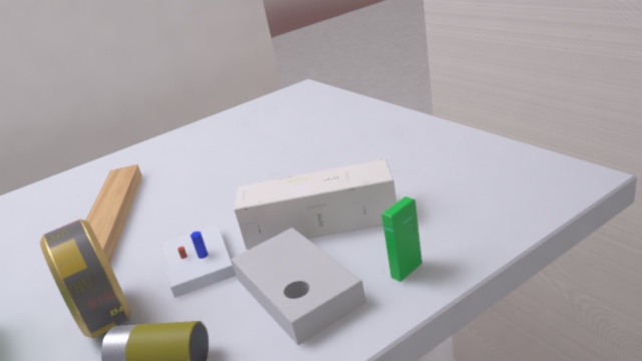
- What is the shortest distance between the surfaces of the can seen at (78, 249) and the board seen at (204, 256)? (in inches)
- 1.3 inches
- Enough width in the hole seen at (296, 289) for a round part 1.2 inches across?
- No
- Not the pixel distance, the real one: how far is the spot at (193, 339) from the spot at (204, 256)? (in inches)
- 4.5 inches
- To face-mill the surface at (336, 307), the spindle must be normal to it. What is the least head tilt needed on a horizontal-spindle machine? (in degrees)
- 0 degrees
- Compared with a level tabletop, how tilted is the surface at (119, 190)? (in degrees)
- 0 degrees
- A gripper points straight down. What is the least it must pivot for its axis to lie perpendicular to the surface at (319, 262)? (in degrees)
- 0 degrees
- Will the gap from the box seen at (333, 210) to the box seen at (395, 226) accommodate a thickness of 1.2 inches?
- Yes
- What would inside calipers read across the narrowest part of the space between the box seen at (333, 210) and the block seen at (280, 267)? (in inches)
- 0.4 inches
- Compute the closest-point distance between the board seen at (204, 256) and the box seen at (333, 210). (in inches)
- 0.6 inches
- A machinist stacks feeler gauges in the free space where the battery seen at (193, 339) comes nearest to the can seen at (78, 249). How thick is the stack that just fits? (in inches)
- 0.4 inches
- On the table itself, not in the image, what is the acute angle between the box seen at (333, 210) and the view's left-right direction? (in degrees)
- 3 degrees
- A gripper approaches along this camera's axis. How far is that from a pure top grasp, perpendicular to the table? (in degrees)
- 62 degrees
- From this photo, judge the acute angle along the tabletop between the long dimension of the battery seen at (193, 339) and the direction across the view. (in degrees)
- 6 degrees
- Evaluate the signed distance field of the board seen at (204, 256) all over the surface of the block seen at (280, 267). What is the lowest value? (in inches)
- 0.2 inches
